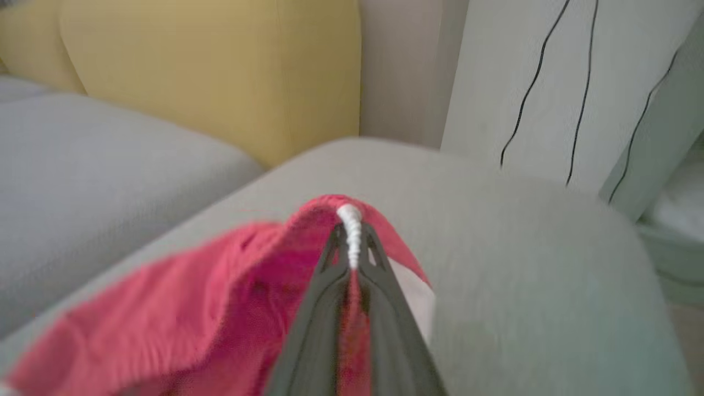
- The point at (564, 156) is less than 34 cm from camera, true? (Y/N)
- N
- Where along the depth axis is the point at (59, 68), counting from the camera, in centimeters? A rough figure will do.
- 103 cm
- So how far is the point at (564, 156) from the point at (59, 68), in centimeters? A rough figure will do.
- 191 cm
